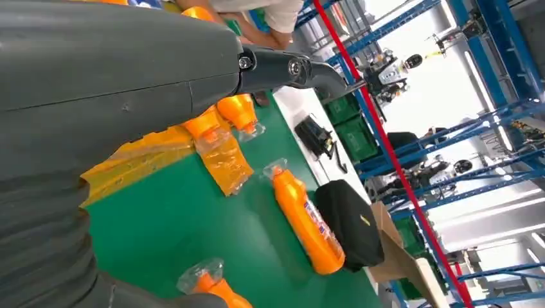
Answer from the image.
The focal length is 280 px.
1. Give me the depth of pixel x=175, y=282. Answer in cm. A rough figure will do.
36 cm
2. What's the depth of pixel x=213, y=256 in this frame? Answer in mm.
436 mm
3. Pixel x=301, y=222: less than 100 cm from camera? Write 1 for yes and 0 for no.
1
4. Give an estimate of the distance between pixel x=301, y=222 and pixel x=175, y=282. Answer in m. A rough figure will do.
0.33 m
